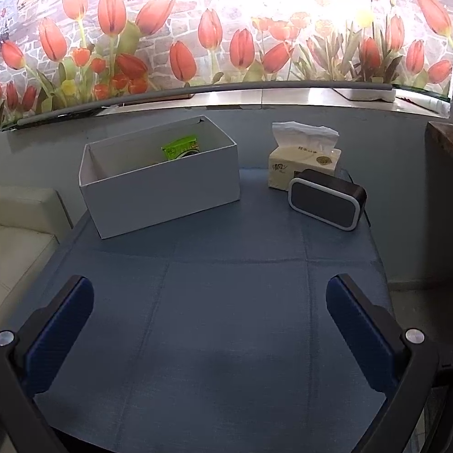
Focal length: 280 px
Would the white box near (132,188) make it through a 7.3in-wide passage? No.
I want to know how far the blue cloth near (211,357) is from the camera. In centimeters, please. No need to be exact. 30cm.
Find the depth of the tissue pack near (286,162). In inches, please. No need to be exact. 21in.
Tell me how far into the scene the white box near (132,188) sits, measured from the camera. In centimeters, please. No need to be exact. 47cm.
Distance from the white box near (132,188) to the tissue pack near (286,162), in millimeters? 292mm.
